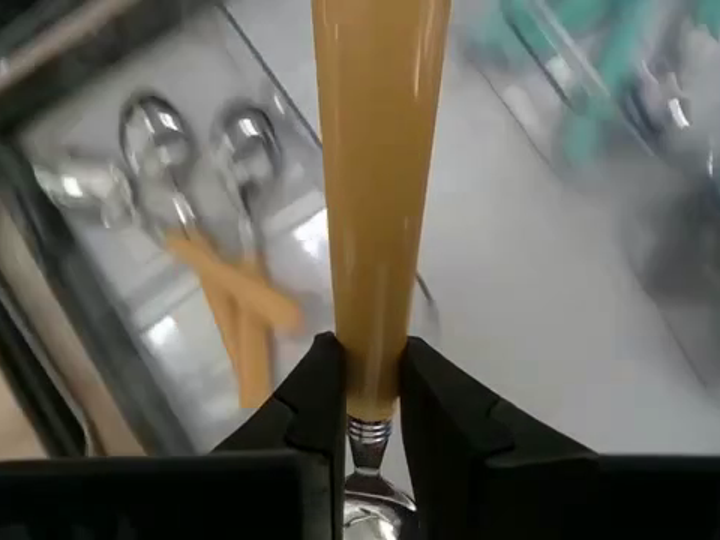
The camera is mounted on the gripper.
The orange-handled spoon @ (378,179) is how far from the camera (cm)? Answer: 7.3 centimetres
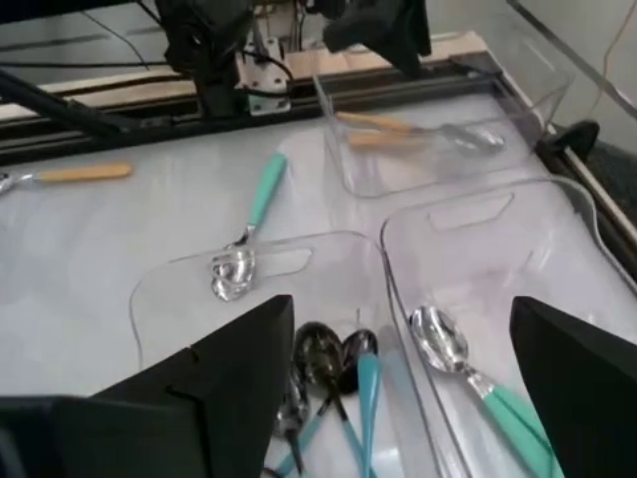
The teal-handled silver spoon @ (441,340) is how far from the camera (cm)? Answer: 34.7 centimetres
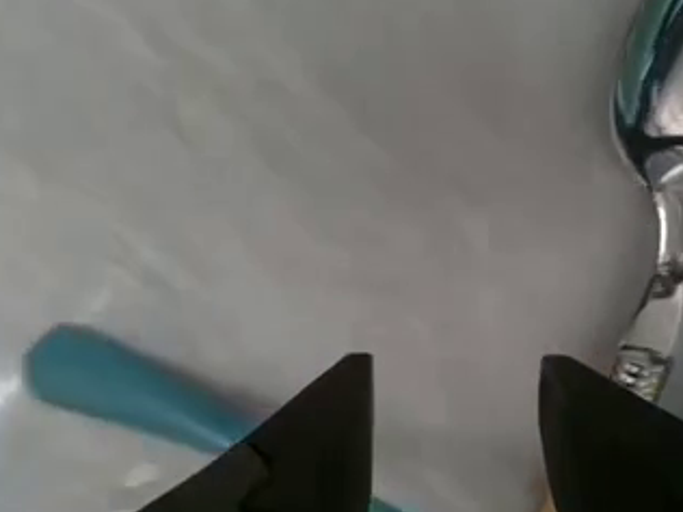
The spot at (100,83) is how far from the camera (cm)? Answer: 13.2 centimetres
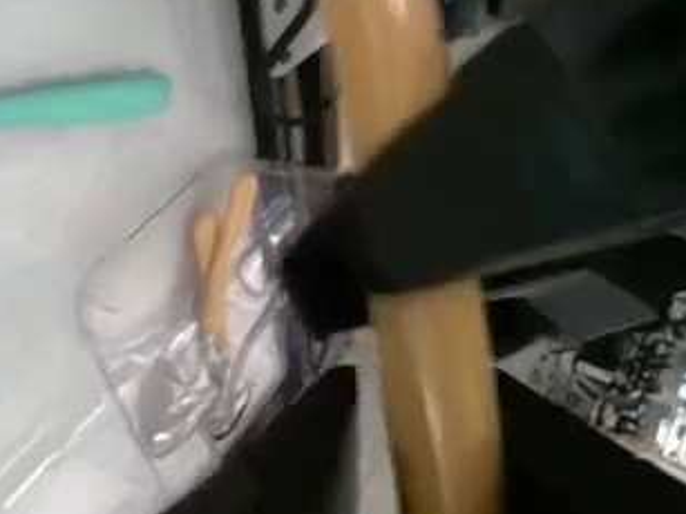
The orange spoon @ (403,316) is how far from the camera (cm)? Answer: 9.3 centimetres
